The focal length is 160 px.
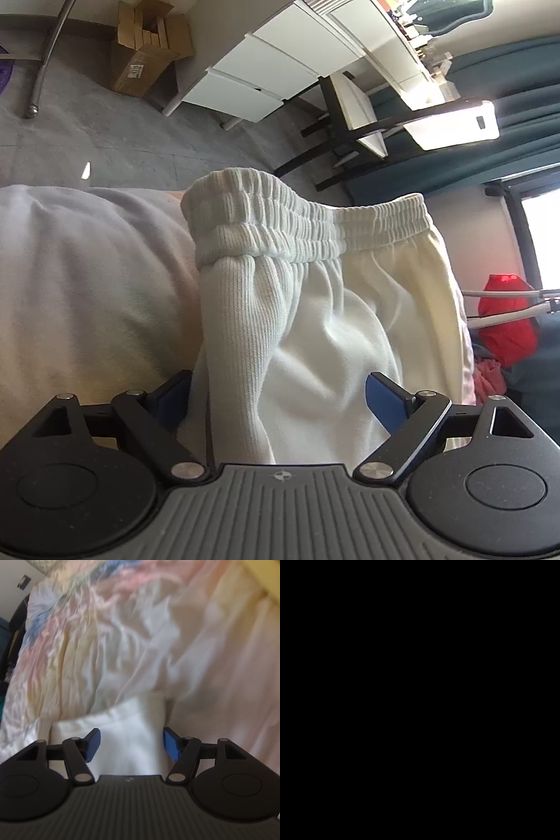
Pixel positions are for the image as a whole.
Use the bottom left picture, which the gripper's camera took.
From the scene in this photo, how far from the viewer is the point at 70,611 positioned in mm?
424

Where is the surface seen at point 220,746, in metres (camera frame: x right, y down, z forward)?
(0.047, 0.027, 0.083)

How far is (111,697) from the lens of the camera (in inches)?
9.31

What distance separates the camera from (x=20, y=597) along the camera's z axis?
3.213 feet

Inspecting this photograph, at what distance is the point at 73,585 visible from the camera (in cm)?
49.7

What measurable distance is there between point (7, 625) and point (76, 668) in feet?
6.108

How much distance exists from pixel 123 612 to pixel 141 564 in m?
0.168

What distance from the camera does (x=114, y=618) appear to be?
0.278 meters

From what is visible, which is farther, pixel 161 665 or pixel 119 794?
pixel 161 665

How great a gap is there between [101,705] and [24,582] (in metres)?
1.506

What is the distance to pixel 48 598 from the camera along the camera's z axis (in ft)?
1.807

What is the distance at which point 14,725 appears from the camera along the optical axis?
1.425 ft

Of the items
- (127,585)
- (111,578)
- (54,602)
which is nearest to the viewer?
(127,585)

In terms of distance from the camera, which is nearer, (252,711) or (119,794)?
(119,794)

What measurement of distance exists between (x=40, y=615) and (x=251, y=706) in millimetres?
879

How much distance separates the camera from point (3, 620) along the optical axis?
118.2 cm

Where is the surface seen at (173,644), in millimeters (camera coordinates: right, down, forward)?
(43, -70, 191)
